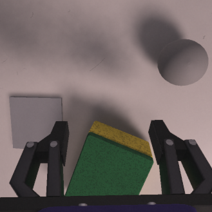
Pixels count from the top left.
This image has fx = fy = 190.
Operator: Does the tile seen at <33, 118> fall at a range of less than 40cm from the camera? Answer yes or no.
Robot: yes
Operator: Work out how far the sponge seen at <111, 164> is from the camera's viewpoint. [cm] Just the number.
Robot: 17.3
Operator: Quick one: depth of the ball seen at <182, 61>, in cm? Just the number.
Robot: 14.1
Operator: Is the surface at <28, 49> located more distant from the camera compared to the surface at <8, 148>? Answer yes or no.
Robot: no
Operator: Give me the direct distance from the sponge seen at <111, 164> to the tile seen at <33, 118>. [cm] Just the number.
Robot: 9.9
